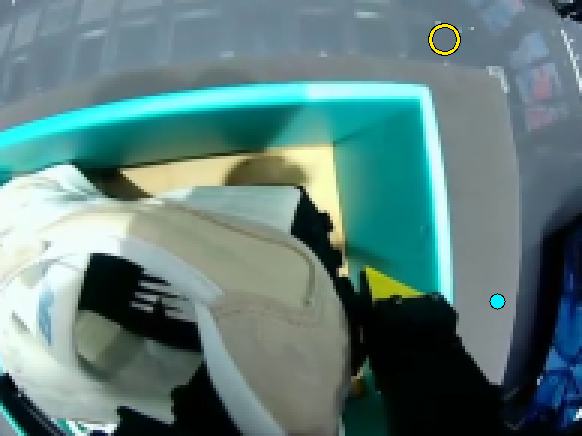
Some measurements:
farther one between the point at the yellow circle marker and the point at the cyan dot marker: The point at the cyan dot marker
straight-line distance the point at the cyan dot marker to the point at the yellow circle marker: 37.3 cm
